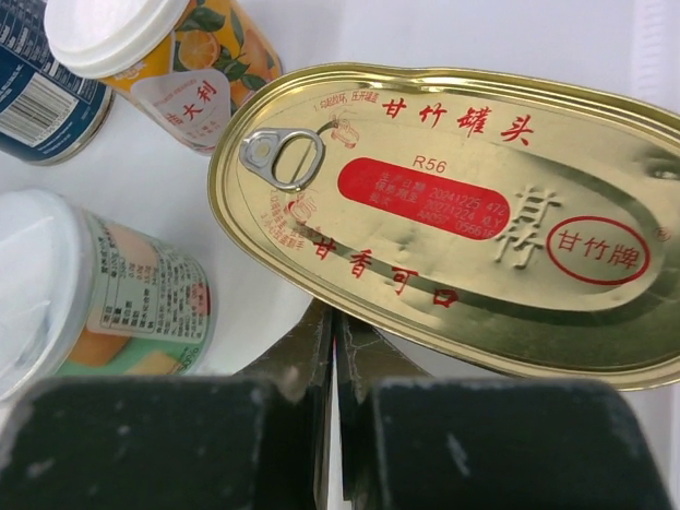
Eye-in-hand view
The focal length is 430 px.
Question: Which is the more faraway one, the spot at pixel (443,340) or the spot at pixel (46,255)?
Answer: The spot at pixel (46,255).

Question: i need the depth for the spot at pixel (665,126)
Answer: 9.5 centimetres.

Question: Find the distance between the spot at pixel (301,327) and the camera.
Answer: 10.6 centimetres.

Question: How far away from the viewer does the spot at pixel (438,271) sit?
Answer: 10.1 centimetres.

Question: How far does the camera sit from the spot at pixel (236,239)?
Answer: 12.9 centimetres.

Question: Not the pixel distance, the real one: how far is the spot at pixel (660,418) from the spot at pixel (46,255)?
Answer: 17.5 centimetres.

Question: The spot at pixel (660,418) is how far from the camera?
Answer: 11.1 centimetres.

Question: Find the real distance, not the image one, between the spot at pixel (438,271) and the spot at pixel (301,327).
Answer: 3.6 centimetres.

